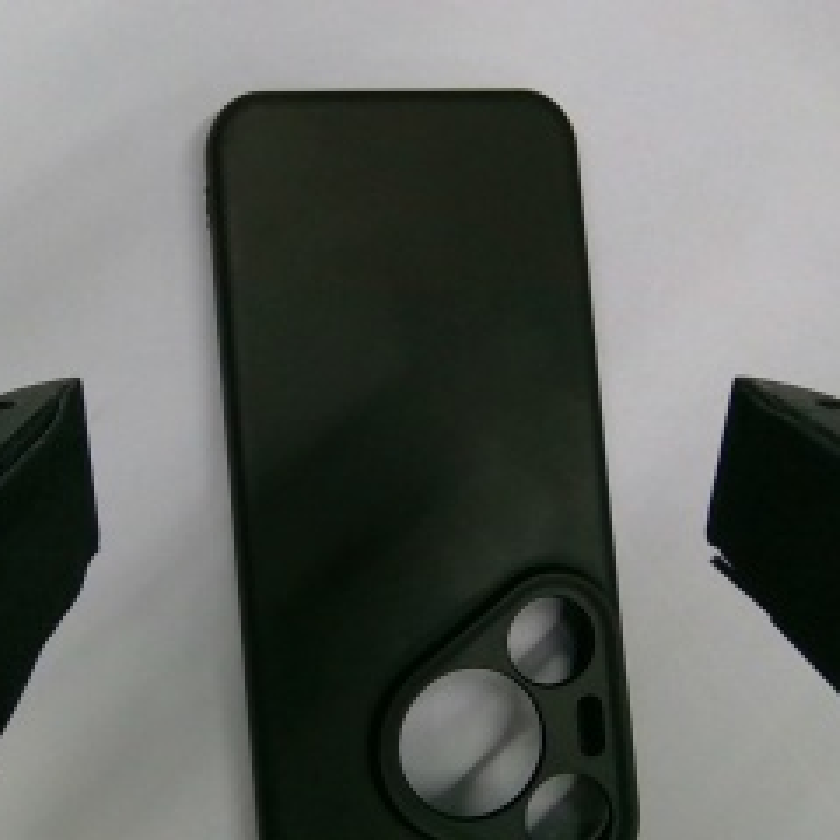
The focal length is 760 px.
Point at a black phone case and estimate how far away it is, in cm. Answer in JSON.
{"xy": [397, 208], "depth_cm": 15.5}
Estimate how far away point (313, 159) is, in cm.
15.3
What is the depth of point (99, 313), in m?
0.15
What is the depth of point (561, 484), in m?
0.16
